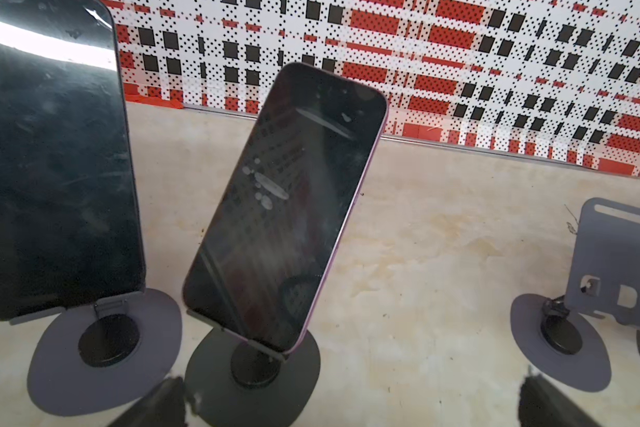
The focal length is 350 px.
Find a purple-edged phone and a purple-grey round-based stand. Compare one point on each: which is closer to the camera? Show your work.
Purple-edged phone: at (277, 224), depth ≈ 19.4 cm
Purple-grey round-based stand: at (582, 369), depth ≈ 28.4 cm
Compare the depths: 19.4 < 28.4
Closer to the camera: purple-edged phone
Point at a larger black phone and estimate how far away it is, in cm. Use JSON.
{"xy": [21, 49], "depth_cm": 16.4}
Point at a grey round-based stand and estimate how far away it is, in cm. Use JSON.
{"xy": [70, 388], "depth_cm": 20.7}
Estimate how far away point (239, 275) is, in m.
0.19
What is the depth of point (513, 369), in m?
0.27
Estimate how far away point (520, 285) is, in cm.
34.3
